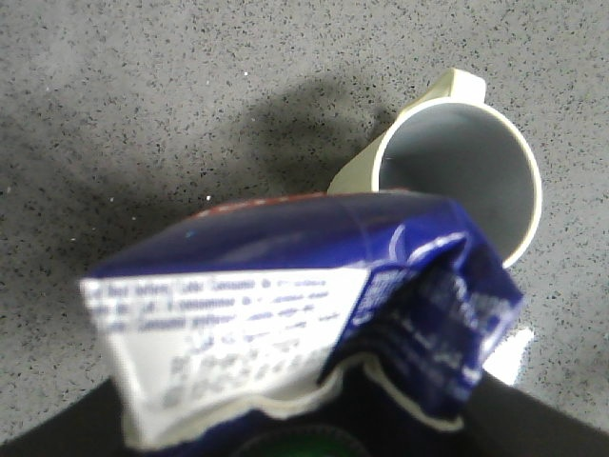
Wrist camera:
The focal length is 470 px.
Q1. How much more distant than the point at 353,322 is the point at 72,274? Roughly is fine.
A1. Close to 20 centimeters.

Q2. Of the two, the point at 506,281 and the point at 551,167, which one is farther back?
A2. The more distant is the point at 551,167.

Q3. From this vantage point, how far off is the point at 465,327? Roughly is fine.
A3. The camera is 6 centimeters from the point at 465,327.

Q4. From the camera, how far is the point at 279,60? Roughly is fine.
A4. 32 centimeters from the camera.

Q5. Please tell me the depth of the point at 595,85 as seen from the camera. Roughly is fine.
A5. Looks like 34 centimeters.

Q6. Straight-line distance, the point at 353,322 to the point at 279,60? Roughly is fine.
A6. About 27 centimeters.

